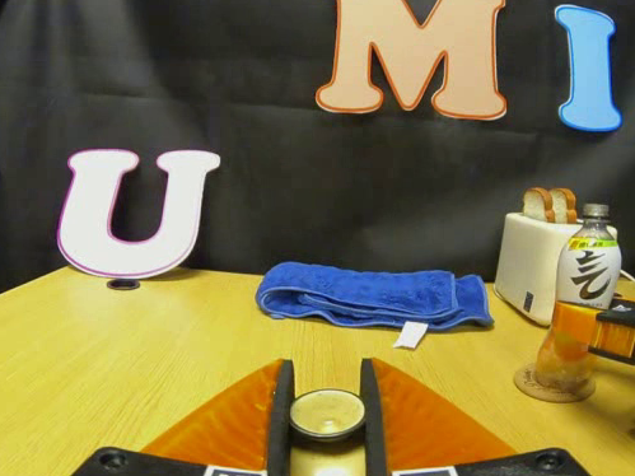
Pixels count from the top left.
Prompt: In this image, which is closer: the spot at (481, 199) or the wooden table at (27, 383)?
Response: wooden table at (27, 383)

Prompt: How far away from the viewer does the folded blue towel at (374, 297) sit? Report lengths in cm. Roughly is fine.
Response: 57

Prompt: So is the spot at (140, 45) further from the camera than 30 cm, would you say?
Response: Yes.

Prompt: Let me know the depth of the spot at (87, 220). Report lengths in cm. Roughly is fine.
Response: 66

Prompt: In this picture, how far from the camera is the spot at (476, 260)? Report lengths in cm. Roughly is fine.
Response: 71

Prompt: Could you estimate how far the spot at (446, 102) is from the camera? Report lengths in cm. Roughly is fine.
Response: 65

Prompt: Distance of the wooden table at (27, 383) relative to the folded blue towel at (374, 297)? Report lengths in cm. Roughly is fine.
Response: 45

